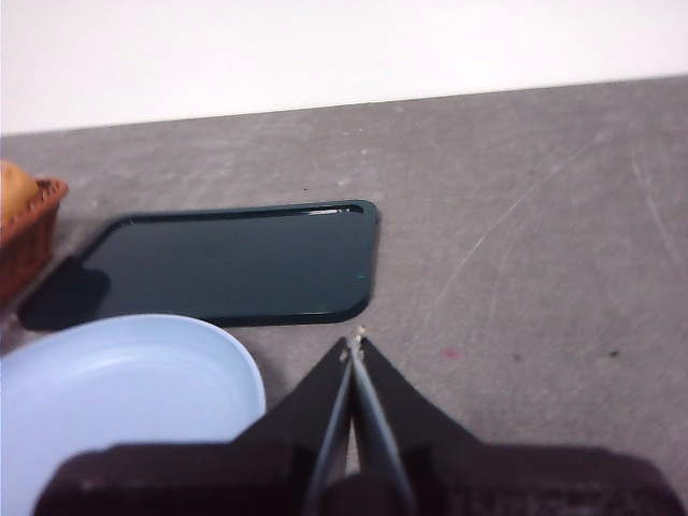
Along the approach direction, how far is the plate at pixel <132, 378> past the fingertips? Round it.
14 cm

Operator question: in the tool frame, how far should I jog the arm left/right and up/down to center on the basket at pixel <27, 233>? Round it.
left 25 cm, down 4 cm

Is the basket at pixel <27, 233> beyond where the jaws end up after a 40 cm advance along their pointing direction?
nope

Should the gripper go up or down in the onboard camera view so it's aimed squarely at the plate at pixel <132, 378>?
down

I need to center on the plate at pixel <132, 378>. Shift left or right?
left

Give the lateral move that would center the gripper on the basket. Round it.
left 25 cm

